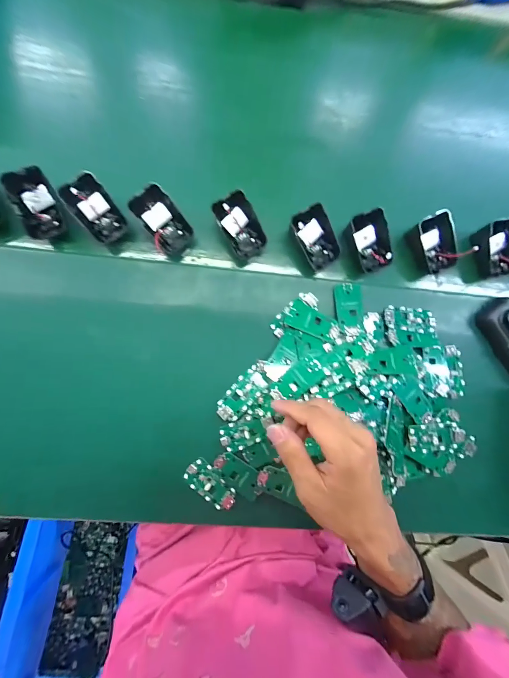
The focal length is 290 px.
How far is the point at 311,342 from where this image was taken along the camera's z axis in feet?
1.134

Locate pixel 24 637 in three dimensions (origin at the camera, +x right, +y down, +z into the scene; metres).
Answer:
(-0.374, 0.487, 0.477)

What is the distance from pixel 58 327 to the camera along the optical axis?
77.7 centimetres

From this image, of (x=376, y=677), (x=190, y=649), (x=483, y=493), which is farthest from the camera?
(x=483, y=493)

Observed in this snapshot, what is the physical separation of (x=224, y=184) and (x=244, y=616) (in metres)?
1.088

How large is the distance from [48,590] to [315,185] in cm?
114.4

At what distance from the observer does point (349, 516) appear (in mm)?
224

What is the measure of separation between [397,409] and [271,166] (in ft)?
3.024

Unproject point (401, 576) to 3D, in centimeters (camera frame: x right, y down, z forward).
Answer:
(12.4, 20.0, 24.7)

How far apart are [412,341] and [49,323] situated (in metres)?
0.844

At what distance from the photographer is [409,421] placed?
33.6 centimetres

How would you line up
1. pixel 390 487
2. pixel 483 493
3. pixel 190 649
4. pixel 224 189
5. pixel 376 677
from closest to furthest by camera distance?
pixel 376 677 → pixel 190 649 → pixel 390 487 → pixel 483 493 → pixel 224 189

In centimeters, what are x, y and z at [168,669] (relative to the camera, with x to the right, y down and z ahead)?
(-7.3, 28.3, 25.1)

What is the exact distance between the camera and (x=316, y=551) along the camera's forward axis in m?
0.387

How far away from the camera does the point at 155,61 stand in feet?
3.070

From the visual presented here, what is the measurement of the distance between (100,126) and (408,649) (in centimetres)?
135.1

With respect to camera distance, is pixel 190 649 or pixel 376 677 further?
pixel 190 649

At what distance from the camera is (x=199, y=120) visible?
3.037ft

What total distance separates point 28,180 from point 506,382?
608 mm

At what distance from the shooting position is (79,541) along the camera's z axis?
0.611 metres

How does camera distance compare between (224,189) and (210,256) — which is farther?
(224,189)

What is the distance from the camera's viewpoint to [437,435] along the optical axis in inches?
13.31

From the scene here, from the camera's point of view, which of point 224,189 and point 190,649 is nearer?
point 190,649
